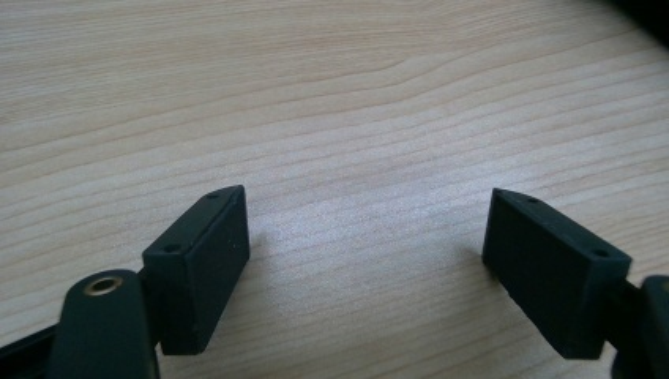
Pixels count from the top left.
Is the distance from the camera to the surface at column 442, row 351 greater than the distance to the worktop seen at column 332, row 95?

nope

In this image, which is closer: the surface at column 650, row 152 or the surface at column 182, row 280?

the surface at column 182, row 280

Could you work out the distance between the surface at column 650, row 152 and the worktop seen at column 332, row 95 (centimeters)?

12.0 cm

